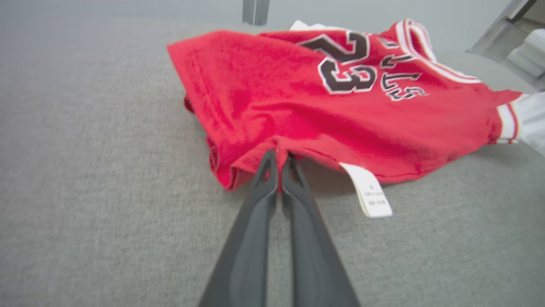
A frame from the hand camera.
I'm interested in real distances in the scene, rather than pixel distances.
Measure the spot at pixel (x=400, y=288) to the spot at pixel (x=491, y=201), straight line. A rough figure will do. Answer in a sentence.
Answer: I get 14 centimeters.
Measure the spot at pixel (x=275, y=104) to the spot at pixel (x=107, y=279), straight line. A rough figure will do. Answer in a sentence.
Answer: I get 16 centimeters.
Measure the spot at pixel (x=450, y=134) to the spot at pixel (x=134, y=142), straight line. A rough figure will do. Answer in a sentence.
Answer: I get 28 centimeters.
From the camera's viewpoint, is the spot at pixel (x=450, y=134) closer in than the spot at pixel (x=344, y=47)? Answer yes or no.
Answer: Yes.
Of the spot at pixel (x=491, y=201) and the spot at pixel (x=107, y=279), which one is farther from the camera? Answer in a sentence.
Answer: I think the spot at pixel (x=491, y=201).
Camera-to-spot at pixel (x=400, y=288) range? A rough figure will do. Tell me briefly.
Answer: Somewhere near 14 centimeters.
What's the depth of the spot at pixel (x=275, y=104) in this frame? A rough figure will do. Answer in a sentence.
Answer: Its depth is about 17 centimeters.
